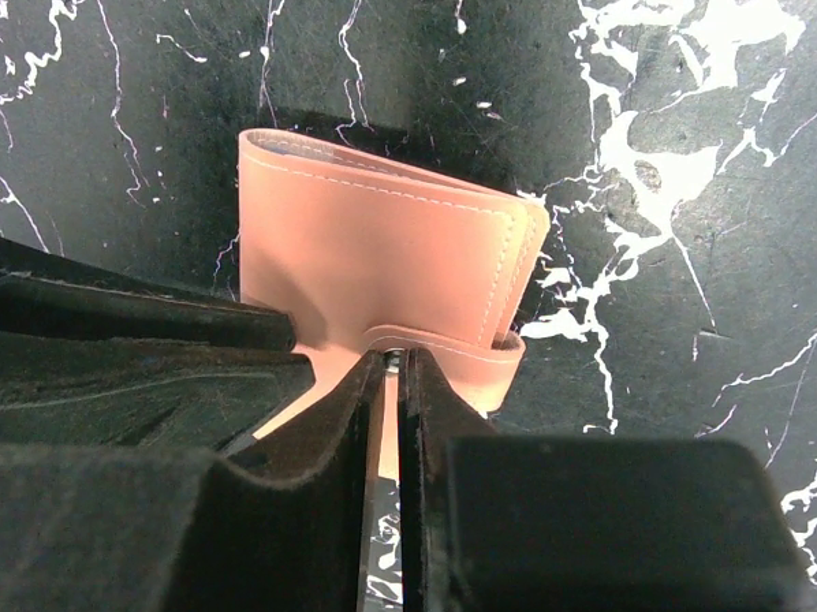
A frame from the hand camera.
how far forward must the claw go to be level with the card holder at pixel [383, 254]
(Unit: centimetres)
1.3 centimetres
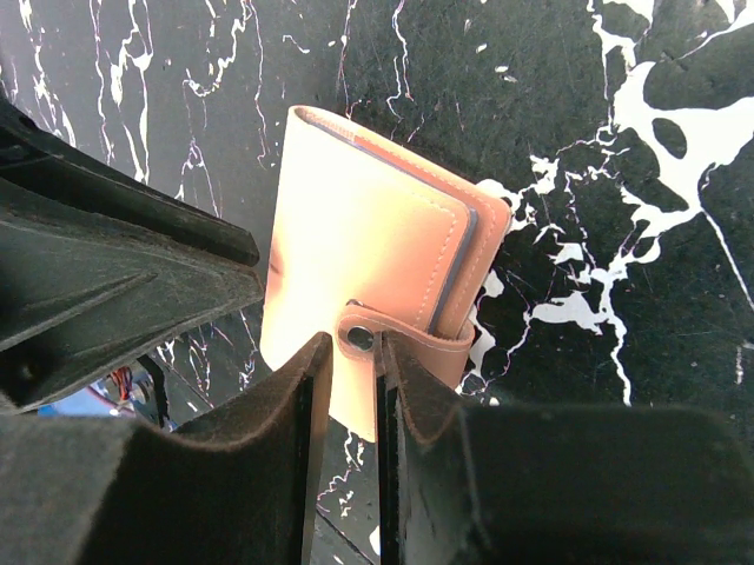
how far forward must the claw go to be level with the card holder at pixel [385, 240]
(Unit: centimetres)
1.5 centimetres
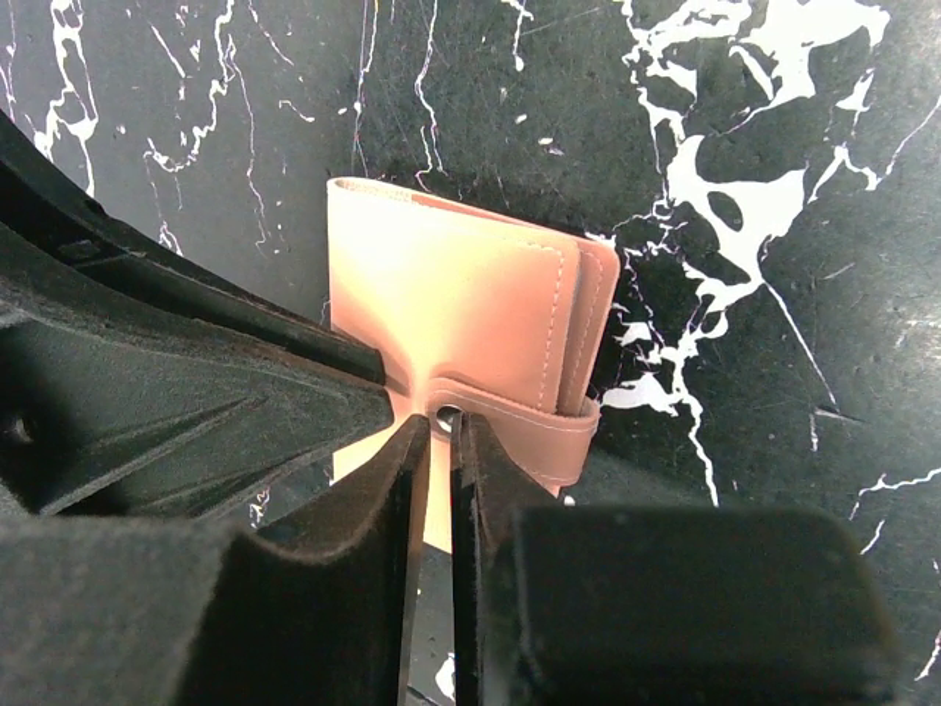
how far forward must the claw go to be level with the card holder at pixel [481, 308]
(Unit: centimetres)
1.6 centimetres
